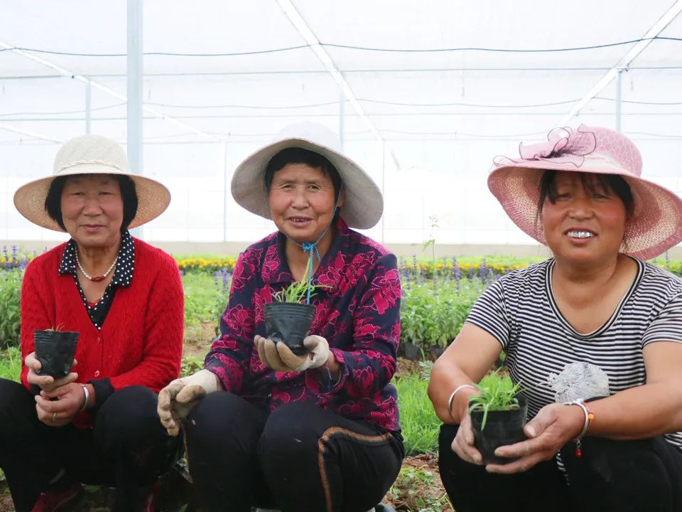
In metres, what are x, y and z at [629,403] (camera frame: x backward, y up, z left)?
(-1.54, -0.33, -0.64)

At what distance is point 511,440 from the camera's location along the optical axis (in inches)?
57.6

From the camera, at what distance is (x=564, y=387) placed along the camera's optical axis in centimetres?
178

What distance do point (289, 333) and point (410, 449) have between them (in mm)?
1365

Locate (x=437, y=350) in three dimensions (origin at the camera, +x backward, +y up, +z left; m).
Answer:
(-4.58, -0.62, -0.64)

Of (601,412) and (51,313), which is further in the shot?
(51,313)

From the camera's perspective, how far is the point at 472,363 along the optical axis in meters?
1.86

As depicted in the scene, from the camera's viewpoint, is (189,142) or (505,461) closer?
(505,461)

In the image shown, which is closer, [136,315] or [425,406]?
[136,315]

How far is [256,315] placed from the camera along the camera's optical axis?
6.87ft

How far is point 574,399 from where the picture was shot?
69.2 inches

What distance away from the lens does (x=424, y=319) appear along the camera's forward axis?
4556mm

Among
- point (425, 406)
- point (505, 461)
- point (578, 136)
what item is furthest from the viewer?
point (425, 406)

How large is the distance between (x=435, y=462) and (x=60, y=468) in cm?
136

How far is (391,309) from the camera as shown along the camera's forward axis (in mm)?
1964

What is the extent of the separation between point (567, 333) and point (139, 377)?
129cm

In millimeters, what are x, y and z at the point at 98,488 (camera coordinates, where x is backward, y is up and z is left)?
(-2415, -809, 843)

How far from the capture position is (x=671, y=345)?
1.64 meters

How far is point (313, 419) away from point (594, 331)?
0.75 metres

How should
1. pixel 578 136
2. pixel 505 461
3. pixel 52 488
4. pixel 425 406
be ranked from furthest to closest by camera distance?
pixel 425 406 > pixel 52 488 > pixel 578 136 > pixel 505 461

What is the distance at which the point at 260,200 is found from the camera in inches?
90.9

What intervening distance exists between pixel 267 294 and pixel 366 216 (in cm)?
39

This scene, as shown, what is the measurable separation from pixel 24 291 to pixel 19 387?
334 millimetres
